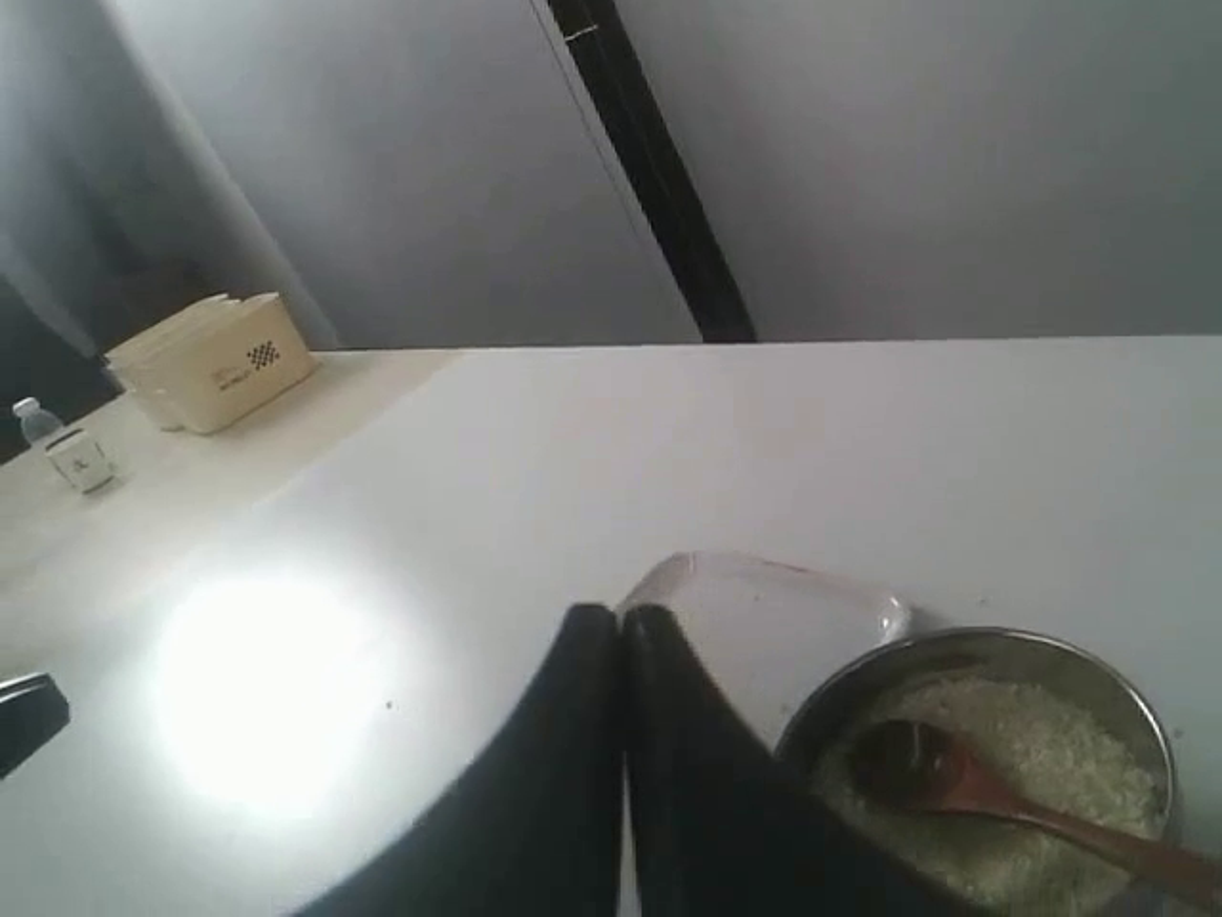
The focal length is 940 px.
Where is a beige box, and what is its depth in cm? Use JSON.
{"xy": [210, 362], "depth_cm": 164.9}
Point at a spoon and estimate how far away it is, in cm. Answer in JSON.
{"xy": [1030, 812], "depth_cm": 31.6}
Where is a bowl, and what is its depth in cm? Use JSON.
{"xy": [955, 650], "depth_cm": 38.7}
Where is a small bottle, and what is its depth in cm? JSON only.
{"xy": [73, 455], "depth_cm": 166.0}
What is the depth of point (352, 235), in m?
2.115
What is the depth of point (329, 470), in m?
1.156
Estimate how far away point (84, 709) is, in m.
0.884
